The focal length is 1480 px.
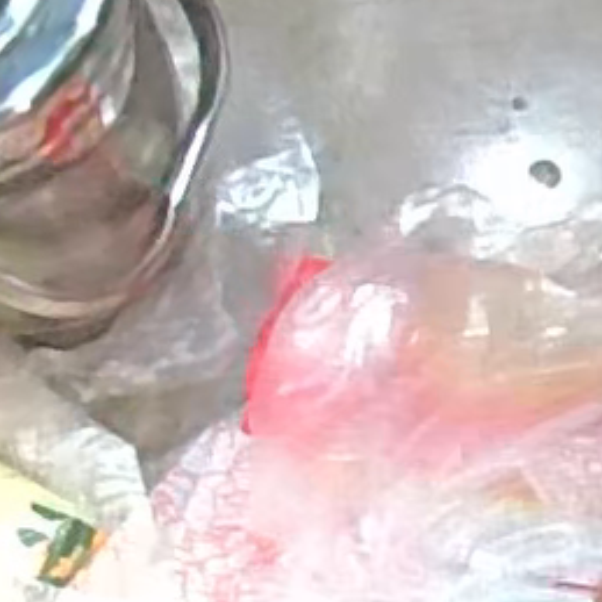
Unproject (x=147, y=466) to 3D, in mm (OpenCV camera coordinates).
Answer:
(-69, 74, 662)

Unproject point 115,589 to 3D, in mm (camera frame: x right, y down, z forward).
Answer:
(-77, 120, 614)

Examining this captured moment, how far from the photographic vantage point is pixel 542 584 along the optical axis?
24.81 inches

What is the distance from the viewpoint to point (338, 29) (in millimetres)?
740

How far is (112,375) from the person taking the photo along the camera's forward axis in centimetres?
63.1

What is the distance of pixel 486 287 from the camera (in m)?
0.535

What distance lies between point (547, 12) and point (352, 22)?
0.326 ft

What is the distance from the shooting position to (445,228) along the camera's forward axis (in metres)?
0.648

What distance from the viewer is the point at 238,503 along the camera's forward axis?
61.9 centimetres

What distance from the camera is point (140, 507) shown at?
2.039 ft

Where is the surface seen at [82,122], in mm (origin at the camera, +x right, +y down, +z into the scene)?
(-87, -71, 590)

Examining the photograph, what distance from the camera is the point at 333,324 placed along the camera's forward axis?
0.574 metres

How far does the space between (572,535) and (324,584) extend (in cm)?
10.6

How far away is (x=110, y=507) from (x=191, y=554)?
4.1cm

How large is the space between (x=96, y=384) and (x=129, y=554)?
7.3 centimetres

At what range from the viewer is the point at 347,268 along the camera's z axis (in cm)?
58.7
